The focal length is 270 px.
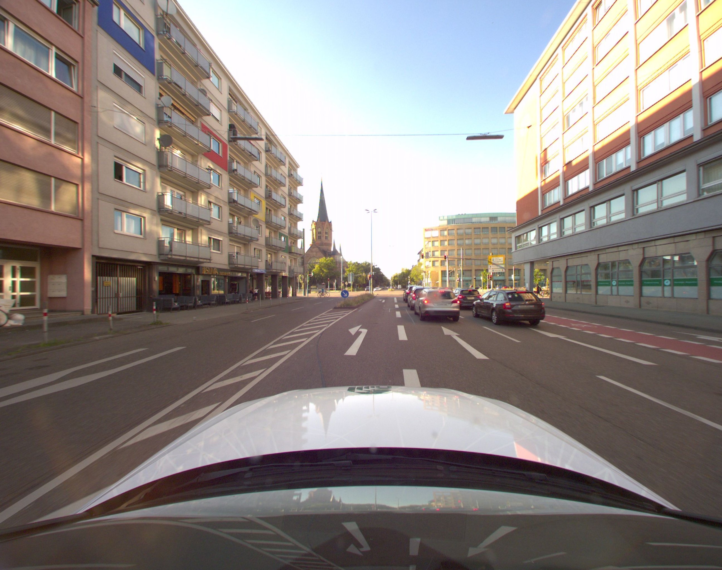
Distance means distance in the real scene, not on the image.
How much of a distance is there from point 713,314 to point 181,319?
84.9 ft

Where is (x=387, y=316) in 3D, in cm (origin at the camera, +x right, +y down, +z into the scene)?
(115, 174, 1455)

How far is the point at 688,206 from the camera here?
13233mm

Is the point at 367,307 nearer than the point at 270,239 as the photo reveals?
Yes

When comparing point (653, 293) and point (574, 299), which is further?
point (574, 299)

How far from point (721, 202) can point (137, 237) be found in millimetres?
29270

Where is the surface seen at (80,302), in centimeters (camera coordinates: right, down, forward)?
(-1347, 88, 1276)

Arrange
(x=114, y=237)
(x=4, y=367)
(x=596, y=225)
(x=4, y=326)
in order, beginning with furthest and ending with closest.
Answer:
1. (x=596, y=225)
2. (x=114, y=237)
3. (x=4, y=326)
4. (x=4, y=367)

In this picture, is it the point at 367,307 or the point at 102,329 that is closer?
the point at 102,329

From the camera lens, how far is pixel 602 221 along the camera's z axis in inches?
765

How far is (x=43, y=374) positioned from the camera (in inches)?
205

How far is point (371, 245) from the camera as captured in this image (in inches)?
1813

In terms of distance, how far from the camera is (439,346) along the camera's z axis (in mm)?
7124

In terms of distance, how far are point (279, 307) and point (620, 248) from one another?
2443 cm

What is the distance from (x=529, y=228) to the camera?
28.4 meters

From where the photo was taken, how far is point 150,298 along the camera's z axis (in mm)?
16916

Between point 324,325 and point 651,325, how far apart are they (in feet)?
44.2

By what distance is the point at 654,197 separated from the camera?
15.5 metres

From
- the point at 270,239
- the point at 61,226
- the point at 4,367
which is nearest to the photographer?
the point at 4,367

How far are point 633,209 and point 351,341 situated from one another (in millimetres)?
19675

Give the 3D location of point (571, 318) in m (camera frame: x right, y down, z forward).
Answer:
(10.31, 1.73, 13.56)

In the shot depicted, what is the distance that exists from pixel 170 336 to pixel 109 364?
3826 millimetres

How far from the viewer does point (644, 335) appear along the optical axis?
350 inches
